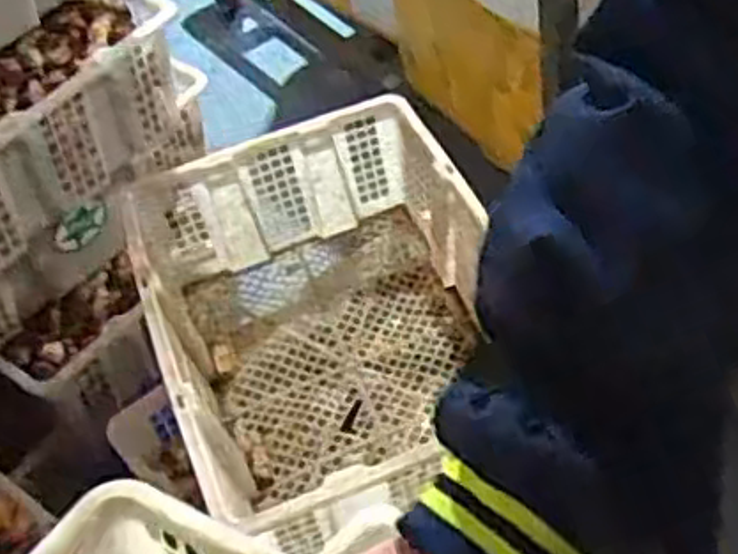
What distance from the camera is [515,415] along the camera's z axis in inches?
13.75

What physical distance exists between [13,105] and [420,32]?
42.40 inches

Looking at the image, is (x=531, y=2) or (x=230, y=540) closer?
(x=230, y=540)

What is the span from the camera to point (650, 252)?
1.150 ft

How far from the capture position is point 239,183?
122.1 centimetres

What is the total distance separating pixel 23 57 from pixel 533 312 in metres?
0.859

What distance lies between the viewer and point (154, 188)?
116.6 cm

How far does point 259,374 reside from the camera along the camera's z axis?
1.176 metres

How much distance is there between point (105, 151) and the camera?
1156 millimetres

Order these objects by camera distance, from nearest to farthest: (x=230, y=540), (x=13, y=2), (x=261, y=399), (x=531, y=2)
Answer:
(x=230, y=540)
(x=13, y=2)
(x=261, y=399)
(x=531, y=2)

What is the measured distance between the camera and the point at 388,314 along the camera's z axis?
1220 mm

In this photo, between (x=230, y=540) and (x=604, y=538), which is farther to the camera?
(x=230, y=540)

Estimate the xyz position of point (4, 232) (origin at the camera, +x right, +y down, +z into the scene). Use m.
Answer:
(-0.362, -0.046, 1.062)

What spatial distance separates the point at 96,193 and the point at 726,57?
93.9cm

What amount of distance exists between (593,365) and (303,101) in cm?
182.9

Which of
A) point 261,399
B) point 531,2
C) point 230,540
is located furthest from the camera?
point 531,2

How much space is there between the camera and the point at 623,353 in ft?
1.174

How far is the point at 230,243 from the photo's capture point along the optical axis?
1.275 meters

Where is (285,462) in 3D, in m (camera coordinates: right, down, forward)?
(-0.085, 0.193, 1.103)

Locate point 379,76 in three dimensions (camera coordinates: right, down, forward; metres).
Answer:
(0.023, -0.395, 2.009)

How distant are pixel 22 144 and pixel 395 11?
106.4 cm

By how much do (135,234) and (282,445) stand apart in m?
0.270
